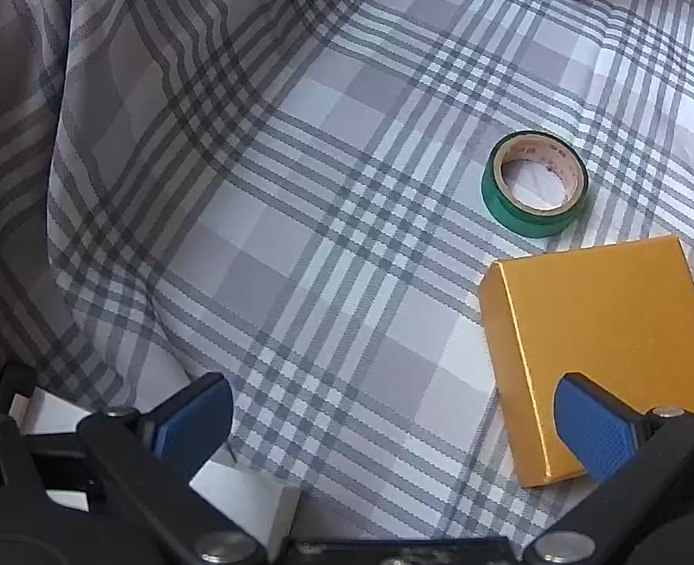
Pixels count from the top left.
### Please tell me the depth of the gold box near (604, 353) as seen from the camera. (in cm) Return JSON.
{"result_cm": 19.9}

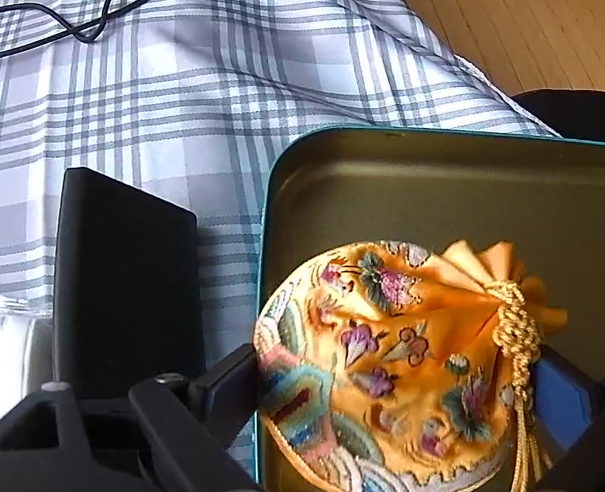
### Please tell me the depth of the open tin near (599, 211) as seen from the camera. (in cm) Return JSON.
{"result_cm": 26.8}

